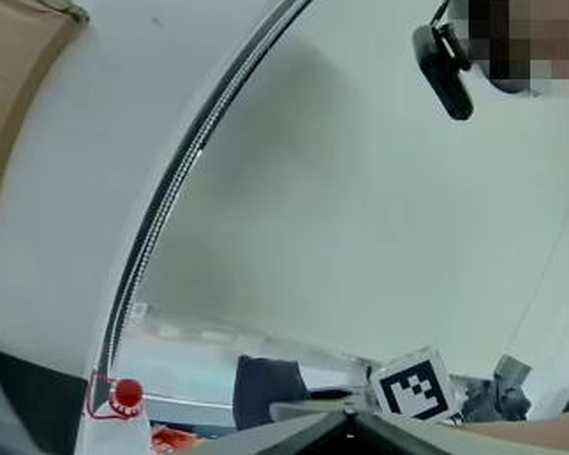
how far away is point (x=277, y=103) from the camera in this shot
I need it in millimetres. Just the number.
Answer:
409
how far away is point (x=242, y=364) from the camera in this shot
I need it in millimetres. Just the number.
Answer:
300
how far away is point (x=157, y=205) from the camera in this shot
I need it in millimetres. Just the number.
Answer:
375
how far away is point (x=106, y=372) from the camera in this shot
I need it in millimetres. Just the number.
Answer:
393
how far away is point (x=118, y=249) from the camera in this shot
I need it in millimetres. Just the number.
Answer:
362
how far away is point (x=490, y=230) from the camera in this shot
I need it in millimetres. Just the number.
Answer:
710
